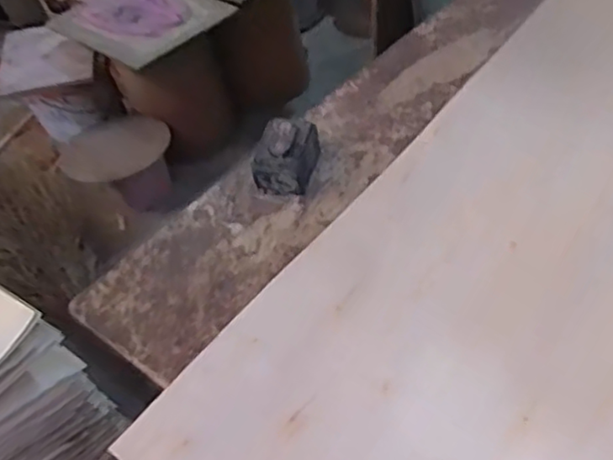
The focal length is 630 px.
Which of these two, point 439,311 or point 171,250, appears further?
point 171,250

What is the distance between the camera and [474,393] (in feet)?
2.27

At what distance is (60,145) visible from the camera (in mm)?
2332

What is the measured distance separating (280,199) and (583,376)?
1.682 feet

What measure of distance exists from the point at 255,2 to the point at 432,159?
1412 mm

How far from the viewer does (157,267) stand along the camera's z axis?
933 mm

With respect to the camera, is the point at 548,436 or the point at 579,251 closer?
the point at 548,436

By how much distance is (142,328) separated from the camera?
880 millimetres

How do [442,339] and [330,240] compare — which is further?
[330,240]

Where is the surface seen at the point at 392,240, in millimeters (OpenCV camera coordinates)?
(119, 16, 860)

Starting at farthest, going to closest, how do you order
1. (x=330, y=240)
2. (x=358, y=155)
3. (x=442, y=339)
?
(x=358, y=155) → (x=330, y=240) → (x=442, y=339)

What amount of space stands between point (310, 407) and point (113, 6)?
1.79 m

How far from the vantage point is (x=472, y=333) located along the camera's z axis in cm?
74.7

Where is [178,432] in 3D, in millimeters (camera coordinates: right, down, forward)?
(-139, 229, 724)

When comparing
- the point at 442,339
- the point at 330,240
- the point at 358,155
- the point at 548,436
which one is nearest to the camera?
the point at 548,436

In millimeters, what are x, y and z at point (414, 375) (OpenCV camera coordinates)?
(126, 170, 717)

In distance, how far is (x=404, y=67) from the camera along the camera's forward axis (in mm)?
1171

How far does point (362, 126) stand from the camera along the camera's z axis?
1.06 meters

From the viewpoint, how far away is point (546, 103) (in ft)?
3.32

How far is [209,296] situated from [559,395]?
471 millimetres

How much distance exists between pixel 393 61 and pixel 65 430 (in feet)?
2.68

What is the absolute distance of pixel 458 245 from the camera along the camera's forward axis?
836 millimetres

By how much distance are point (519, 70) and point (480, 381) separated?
1.950ft
